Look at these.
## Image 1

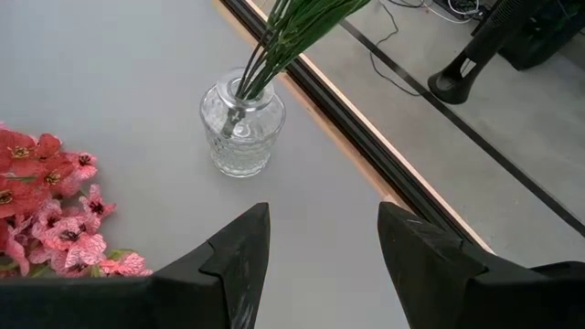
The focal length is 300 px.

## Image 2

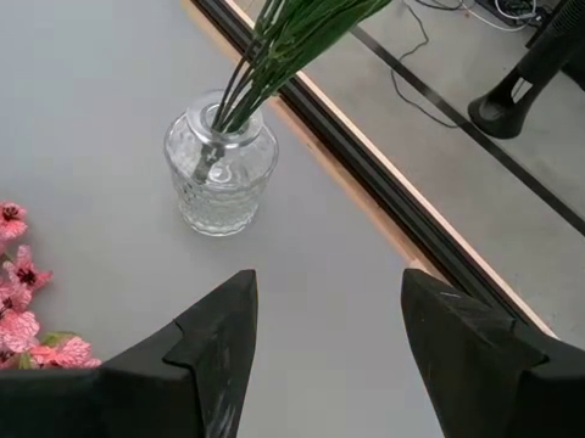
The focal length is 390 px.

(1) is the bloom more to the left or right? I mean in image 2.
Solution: Left
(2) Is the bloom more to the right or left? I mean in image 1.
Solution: Left
